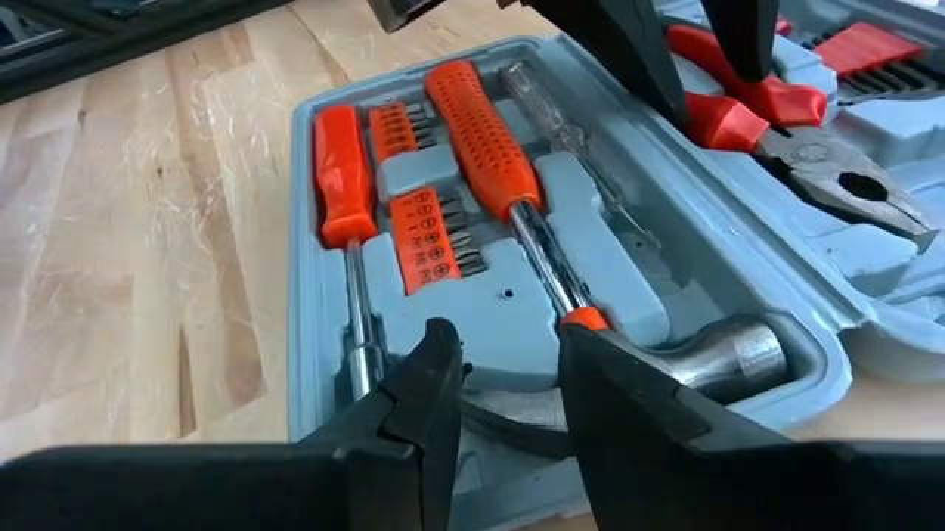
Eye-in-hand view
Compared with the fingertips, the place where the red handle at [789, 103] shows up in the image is higher.
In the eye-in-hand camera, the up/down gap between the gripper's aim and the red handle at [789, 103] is 2.0 inches up.
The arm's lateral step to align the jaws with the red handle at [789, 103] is 3.5 inches right.
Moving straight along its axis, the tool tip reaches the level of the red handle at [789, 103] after 2.4 inches.
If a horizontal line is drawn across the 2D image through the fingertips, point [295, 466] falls below it.
